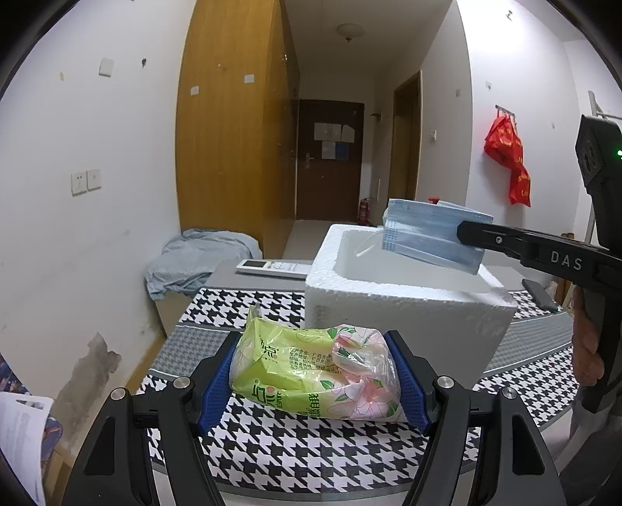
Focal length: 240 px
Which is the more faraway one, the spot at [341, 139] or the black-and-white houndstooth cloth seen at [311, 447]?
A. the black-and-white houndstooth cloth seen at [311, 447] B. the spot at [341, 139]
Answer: B. the spot at [341, 139]
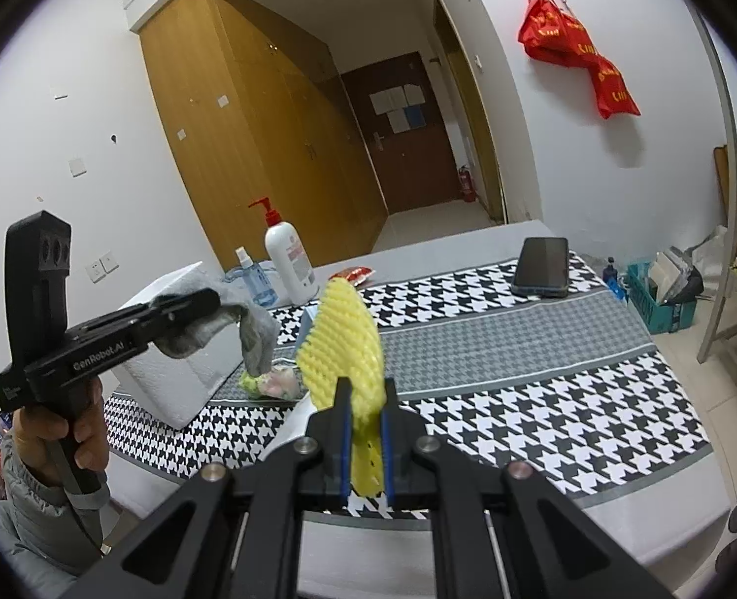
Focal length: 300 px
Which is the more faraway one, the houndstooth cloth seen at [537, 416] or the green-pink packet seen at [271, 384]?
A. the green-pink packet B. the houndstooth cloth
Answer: A. the green-pink packet
